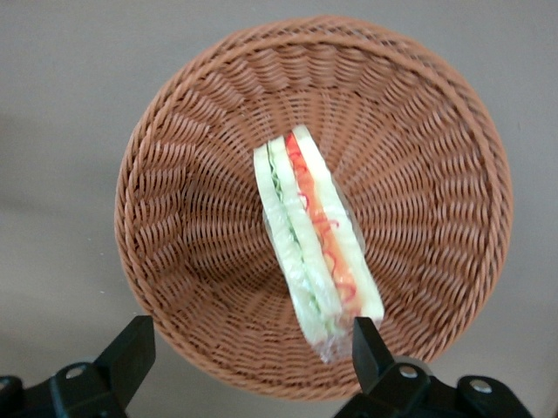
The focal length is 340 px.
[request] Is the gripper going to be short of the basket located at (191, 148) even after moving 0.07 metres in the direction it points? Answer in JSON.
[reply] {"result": true}
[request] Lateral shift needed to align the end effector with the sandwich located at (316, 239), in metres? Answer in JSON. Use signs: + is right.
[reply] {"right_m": 0.034}
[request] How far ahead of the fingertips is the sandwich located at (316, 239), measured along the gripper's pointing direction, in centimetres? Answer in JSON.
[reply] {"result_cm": 5.0}
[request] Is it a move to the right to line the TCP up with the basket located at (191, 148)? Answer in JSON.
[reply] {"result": false}
